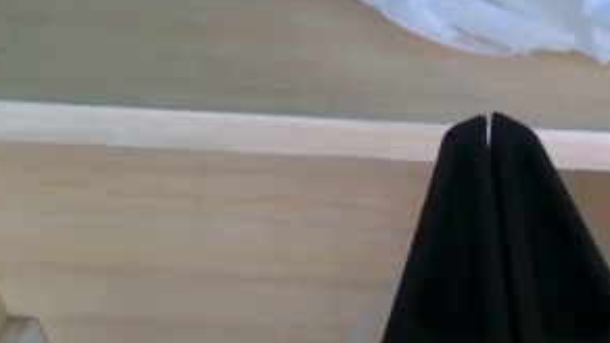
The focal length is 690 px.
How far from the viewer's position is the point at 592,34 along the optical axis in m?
0.22

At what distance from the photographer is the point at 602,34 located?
21.6cm

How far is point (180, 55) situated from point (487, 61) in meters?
0.13

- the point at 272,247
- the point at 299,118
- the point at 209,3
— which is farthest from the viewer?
the point at 272,247

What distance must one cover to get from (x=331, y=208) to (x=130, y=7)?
58.1 centimetres

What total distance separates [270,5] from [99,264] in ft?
2.51

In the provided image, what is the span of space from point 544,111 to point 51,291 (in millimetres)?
963

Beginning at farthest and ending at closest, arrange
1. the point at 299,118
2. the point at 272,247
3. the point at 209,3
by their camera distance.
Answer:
the point at 272,247
the point at 209,3
the point at 299,118

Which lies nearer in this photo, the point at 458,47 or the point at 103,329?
the point at 458,47

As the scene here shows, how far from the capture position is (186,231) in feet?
3.15

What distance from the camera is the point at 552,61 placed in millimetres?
287

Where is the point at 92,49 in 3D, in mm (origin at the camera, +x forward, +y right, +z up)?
(313, -89, 52)

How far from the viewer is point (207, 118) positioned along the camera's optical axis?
0.883ft

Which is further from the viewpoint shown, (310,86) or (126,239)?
(126,239)

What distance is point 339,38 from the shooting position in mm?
313

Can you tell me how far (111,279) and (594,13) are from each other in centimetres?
93.3

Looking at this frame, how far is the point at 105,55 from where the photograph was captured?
308 millimetres

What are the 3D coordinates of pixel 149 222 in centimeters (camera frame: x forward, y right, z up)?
(96.3, -20.3, -7.0)

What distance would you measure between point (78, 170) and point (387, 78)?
71.4cm

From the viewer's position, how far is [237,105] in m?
0.27

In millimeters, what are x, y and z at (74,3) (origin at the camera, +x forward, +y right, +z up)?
(349, -108, 80)

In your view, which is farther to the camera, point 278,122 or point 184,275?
point 184,275

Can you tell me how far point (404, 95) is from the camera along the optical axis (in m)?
0.27
